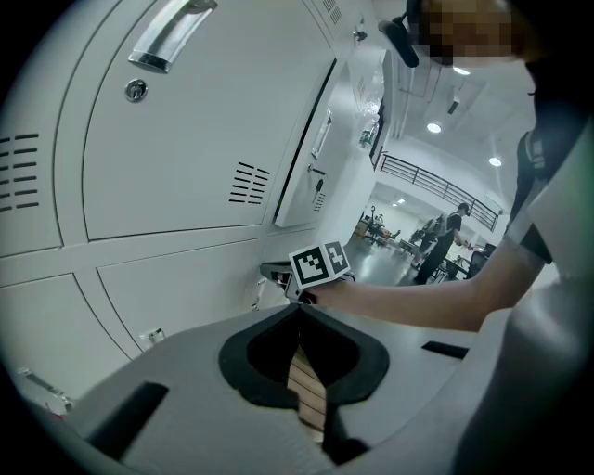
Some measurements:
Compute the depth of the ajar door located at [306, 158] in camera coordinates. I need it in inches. The ajar door located at [306, 158] is at a depth of 10.1 in.
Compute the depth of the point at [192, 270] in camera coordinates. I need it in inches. The point at [192, 270] is at a depth of 7.3 in.
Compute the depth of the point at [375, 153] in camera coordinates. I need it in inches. The point at [375, 153] is at a depth of 164.4 in.
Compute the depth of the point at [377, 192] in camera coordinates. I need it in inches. The point at [377, 192] is at a depth of 183.5 in.
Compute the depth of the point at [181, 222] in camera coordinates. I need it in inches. The point at [181, 222] is at a depth of 5.7 in.
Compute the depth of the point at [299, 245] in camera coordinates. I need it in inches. The point at [299, 245] is at a depth of 19.6 in.
